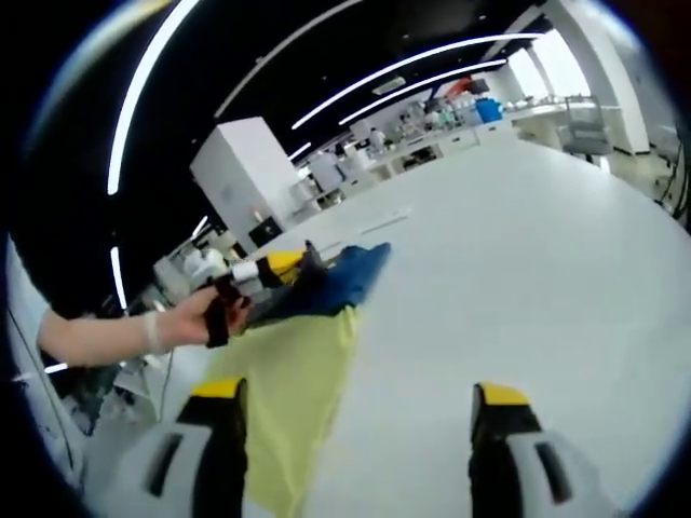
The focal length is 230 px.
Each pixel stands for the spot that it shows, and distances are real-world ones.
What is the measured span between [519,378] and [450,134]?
237.6 centimetres

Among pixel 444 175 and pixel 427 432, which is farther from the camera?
pixel 444 175

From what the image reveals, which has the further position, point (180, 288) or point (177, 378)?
point (180, 288)

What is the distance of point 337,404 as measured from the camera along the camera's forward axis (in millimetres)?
177

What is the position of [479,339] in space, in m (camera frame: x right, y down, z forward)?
(0.098, 0.049, 0.156)

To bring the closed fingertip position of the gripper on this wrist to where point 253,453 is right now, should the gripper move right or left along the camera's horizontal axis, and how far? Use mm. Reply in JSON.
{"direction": "left", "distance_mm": 117}

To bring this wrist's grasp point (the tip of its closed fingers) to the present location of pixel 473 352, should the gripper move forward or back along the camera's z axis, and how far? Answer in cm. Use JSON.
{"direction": "forward", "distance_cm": 2.3}

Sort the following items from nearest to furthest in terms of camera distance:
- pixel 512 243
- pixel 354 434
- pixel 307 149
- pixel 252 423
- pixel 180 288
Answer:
pixel 354 434 → pixel 252 423 → pixel 512 243 → pixel 180 288 → pixel 307 149

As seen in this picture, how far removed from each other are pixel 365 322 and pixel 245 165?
3119 mm

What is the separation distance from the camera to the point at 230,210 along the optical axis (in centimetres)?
298.1

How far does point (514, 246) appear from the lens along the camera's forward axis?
21.6cm

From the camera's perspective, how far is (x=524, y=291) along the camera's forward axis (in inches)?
6.40

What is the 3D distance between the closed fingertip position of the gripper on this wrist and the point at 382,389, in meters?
0.055

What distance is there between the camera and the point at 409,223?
426 mm

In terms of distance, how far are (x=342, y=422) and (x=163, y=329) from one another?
0.916 ft

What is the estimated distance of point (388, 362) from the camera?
191mm

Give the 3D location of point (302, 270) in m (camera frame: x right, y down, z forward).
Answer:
(-0.076, -0.010, 0.315)

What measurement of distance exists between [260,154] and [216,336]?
10.931 feet

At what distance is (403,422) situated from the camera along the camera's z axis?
0.132 metres

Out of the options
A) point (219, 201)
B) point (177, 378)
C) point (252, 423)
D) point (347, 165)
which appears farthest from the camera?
point (219, 201)

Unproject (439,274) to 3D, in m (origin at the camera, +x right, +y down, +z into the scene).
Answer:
(0.099, -0.003, 0.255)

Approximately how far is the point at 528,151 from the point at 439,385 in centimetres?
68.2

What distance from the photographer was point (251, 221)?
298.4 cm

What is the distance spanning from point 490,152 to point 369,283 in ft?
2.171

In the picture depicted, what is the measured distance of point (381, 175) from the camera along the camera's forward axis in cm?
256.7

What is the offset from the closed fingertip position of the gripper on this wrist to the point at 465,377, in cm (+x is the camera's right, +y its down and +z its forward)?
(6.6, 1.6, 0.9)

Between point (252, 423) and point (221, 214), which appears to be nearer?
point (252, 423)
